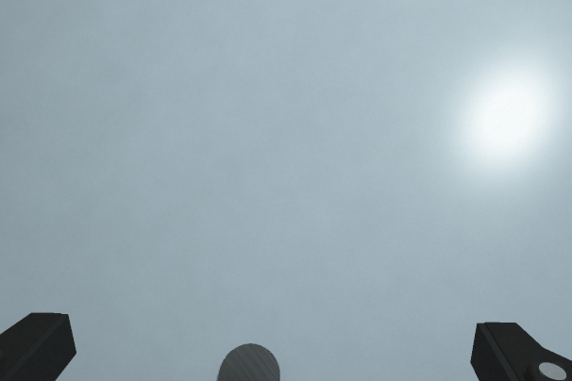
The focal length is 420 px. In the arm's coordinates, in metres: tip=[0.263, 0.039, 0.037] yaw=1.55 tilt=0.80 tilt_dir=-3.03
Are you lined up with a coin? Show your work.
Coin: pixel (248, 377)
Where the gripper would land if lowered vertically: (309, 360)
Offset right in the picture ≈ -0.024 m
Offset up in the picture ≈ -0.006 m
Picture right, in the arm's axes = (cos(yaw), sin(yaw)) = (cos(1.55), sin(1.55)) = (0.021, 1.000)
Picture up, in the arm's axes = (-sin(yaw), cos(yaw)) = (-1.000, 0.021)
Move = offset right × picture right + offset up × picture up = -0.024 × (0.021, 1.000) + (-0.006) × (-1.000, 0.021) = (0.005, -0.024) m
Goal = tip + move = (0.263, 0.039) + (0.005, -0.024) = (0.268, 0.015) m
Length of the move = √(0.005² + (-0.024)²) = 0.025 m
Lined up (within 0.02 m)? 0.025 ≥ 0.02, so no
